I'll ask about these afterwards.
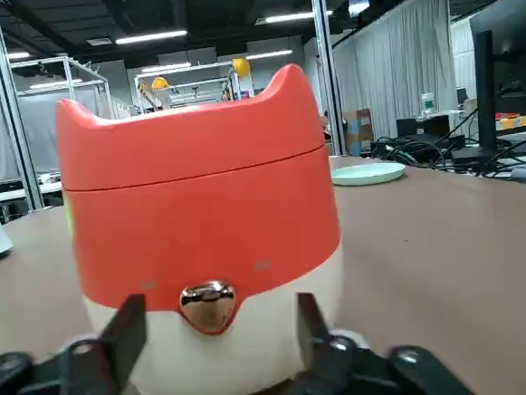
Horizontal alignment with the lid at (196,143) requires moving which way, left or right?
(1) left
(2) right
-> 1
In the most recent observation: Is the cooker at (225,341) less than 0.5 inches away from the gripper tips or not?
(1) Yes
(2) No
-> 2
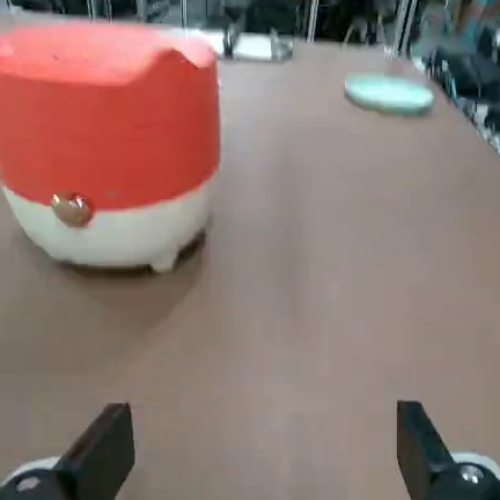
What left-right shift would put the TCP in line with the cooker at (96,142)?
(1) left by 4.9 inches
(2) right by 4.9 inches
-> 1
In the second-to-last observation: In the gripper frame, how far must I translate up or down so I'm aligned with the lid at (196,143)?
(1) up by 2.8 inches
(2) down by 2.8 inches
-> 1
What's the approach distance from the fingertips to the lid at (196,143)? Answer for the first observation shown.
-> 0.4 inches.
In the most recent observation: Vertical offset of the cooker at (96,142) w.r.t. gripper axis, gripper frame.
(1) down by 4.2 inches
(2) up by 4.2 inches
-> 2
